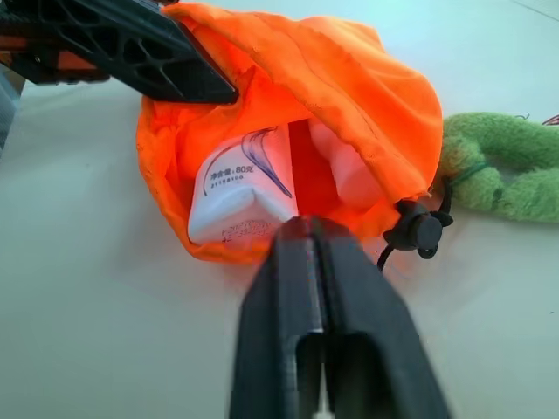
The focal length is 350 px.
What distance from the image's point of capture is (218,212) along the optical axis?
0.395 ft

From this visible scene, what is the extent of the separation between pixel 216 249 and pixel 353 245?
0.07 meters

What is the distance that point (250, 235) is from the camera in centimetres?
12.8

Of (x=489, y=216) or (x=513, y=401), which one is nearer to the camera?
(x=513, y=401)

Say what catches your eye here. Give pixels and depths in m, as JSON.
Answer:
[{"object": "white tube", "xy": [239, 188], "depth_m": 0.120}]

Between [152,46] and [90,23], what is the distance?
0.069 ft

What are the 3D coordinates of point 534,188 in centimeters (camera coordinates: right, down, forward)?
(11.1, -0.9, 14.6)

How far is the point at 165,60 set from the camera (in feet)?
0.41

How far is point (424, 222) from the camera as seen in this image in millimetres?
110

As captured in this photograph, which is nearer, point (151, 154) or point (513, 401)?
point (513, 401)

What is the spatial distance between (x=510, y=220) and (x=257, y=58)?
12.4cm

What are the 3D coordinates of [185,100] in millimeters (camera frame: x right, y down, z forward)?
(-34, -41, 132)

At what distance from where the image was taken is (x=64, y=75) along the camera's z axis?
14.5cm

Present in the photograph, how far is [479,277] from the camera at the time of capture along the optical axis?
129 mm

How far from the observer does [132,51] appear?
4.83 inches

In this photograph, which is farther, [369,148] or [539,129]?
[539,129]

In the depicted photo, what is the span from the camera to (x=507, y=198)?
145 mm

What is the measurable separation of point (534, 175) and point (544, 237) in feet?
0.10
